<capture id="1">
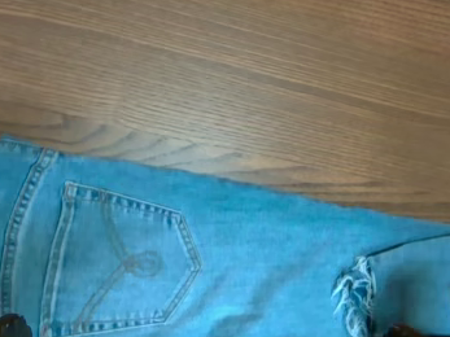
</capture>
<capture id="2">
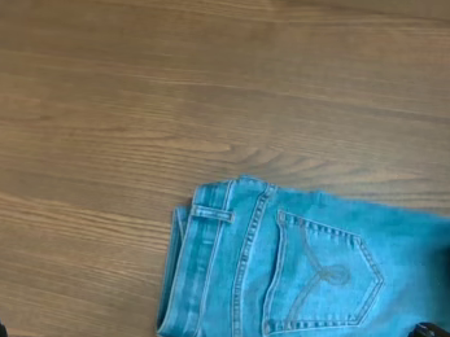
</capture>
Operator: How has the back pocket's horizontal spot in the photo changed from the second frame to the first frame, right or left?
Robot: left
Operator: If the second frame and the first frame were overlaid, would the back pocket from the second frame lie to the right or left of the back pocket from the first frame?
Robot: right
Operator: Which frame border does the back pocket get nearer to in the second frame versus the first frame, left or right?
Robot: right
